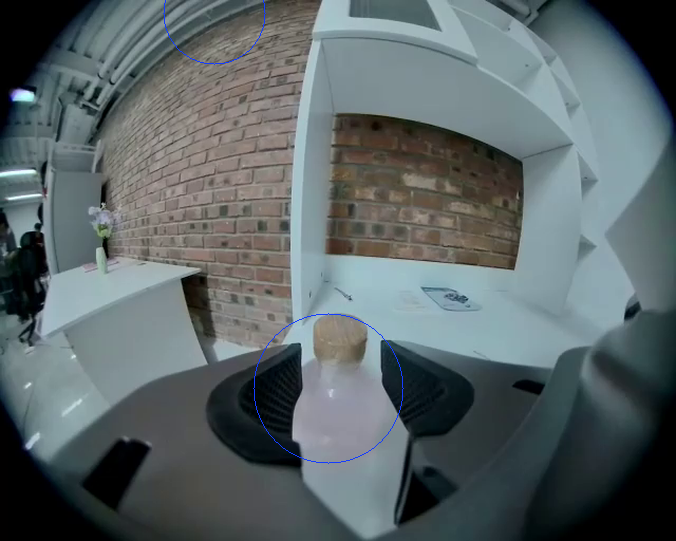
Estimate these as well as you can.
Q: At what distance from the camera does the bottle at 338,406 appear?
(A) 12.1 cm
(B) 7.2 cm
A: A
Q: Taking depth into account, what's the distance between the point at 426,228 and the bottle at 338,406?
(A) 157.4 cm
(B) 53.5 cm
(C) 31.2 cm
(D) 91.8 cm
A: B
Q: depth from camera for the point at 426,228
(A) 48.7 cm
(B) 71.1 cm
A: A
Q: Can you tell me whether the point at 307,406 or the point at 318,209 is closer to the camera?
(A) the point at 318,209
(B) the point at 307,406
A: B
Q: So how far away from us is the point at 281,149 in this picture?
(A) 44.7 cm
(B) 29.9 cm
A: A
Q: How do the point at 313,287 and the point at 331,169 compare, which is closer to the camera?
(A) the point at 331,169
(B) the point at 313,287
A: B
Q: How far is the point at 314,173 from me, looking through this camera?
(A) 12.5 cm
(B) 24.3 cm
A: B
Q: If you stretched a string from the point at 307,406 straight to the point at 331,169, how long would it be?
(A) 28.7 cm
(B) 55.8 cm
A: B
